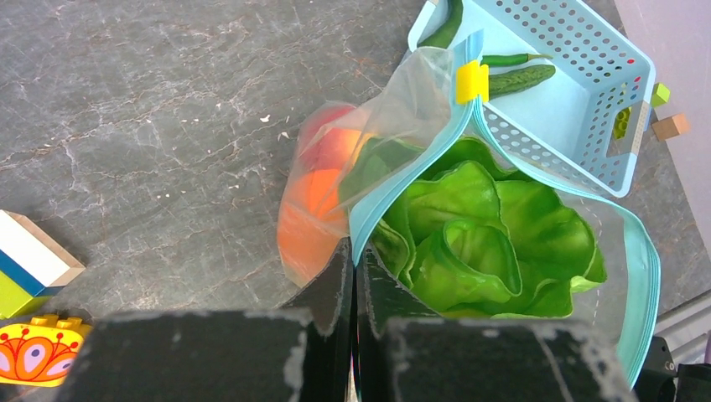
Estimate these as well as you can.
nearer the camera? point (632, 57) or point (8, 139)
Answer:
point (8, 139)
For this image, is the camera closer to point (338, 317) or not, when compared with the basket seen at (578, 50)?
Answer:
yes
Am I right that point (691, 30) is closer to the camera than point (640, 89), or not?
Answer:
no
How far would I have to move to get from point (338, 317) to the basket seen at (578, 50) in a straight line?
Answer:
550 mm
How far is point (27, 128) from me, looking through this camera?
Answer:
303 mm
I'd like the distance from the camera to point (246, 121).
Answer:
362 mm
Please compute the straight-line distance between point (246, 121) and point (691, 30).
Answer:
652 mm
